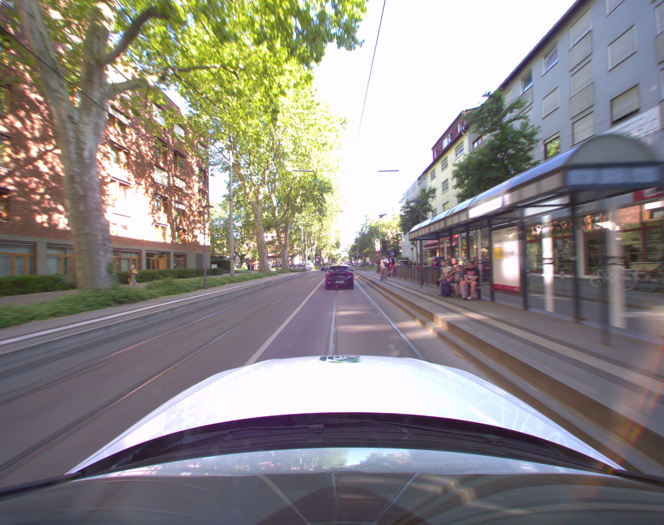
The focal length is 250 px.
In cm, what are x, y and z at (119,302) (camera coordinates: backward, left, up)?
(-843, 738, -138)

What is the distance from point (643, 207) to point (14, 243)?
31.8 m

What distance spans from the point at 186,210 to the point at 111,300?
27317mm

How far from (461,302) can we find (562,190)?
162 inches

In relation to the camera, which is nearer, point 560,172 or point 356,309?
point 560,172

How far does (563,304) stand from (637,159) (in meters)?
5.65

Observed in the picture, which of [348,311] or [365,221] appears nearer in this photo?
[348,311]

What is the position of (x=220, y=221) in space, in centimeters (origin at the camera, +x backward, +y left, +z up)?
(-6801, 3171, 1069)

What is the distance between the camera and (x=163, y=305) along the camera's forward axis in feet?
26.0

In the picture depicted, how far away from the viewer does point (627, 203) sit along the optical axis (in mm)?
10407

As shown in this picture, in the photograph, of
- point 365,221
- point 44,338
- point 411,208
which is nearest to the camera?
point 44,338

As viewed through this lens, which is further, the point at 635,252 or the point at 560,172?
the point at 635,252

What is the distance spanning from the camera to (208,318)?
7.43 meters

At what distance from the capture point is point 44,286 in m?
14.5

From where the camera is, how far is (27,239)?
50.2 feet

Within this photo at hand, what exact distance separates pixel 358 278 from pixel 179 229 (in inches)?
893

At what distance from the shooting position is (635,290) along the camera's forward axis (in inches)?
360

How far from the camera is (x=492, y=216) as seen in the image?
7289 mm

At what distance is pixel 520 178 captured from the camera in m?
4.47

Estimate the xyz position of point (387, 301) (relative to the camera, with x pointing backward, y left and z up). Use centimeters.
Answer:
(-946, -194, -151)

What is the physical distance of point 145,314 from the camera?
252 inches

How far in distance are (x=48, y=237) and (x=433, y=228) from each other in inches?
930

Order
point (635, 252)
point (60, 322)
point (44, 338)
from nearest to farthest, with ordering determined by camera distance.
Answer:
point (44, 338) < point (60, 322) < point (635, 252)
